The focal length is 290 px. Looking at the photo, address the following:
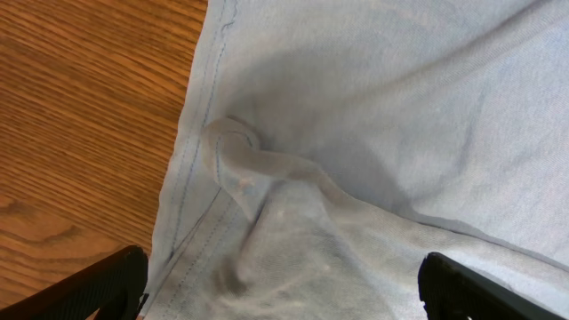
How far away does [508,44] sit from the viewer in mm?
149

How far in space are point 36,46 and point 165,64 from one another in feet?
0.246

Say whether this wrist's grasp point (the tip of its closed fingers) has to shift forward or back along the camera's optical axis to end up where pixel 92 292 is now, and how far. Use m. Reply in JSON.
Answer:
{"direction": "back", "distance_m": 0.026}

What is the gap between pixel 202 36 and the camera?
6.14 inches

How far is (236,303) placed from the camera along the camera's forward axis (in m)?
0.175

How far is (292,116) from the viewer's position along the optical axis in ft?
0.523

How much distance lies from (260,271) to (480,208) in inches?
5.15

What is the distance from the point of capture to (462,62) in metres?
0.151

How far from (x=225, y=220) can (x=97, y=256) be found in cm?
8.5

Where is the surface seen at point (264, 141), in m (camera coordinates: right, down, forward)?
(-0.012, -0.011, 0.162)

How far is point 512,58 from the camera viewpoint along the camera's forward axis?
14.9 cm

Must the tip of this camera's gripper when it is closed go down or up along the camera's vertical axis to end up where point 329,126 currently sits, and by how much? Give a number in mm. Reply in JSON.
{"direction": "up", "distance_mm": 53}

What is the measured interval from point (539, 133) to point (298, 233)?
0.464ft

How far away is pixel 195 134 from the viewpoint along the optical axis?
0.164m

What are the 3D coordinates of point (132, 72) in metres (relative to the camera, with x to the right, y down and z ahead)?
(-0.085, -0.050, 0.161)

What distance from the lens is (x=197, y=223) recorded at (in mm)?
170

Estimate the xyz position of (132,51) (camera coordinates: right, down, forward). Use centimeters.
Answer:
(-8.5, -6.1, 15.9)

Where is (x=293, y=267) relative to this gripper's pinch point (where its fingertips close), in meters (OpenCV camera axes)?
(0.006, 0.029, 0.075)

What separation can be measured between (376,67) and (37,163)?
0.204 metres

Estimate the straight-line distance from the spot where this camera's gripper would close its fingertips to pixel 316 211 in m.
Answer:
0.071

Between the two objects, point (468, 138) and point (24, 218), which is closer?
point (468, 138)

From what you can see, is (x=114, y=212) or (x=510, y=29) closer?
(x=510, y=29)

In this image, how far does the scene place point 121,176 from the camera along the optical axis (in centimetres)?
16.9

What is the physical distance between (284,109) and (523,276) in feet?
0.542
